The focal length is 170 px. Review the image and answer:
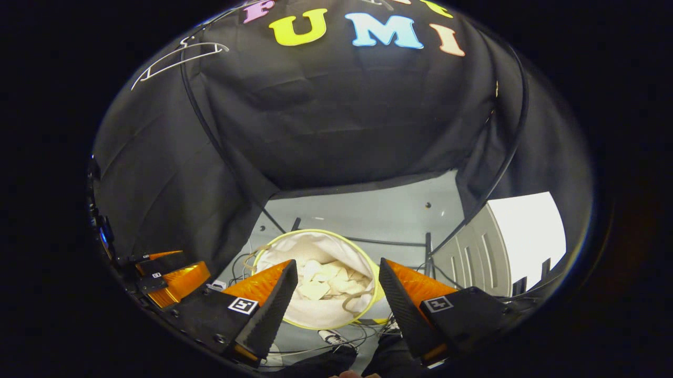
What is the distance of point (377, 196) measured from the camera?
1.194m

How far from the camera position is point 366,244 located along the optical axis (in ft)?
3.281

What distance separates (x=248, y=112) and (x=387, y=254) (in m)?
1.235

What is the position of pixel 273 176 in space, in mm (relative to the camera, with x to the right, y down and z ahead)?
(-491, -143, 1215)

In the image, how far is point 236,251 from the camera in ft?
3.862

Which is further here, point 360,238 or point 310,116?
point 360,238

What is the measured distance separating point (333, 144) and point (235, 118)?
2.014 ft

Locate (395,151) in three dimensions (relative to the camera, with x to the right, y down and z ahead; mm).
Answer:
(368, -298, 998)

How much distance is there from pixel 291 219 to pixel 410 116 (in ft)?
3.750

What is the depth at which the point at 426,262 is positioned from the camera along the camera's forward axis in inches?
31.91

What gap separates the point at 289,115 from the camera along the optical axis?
2.534 feet

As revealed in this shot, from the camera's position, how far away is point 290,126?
832mm

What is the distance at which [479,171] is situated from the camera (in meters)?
0.870

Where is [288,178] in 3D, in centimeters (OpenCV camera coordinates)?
(-37.0, -12.8, 122.9)

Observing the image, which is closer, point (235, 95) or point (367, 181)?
point (235, 95)

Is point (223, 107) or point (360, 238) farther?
point (360, 238)

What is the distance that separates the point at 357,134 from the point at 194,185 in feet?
3.540

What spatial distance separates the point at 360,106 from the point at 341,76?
0.207 m

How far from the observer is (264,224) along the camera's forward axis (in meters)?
1.343

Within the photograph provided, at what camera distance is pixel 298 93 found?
0.669m

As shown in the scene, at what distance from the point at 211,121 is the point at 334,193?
105.5cm
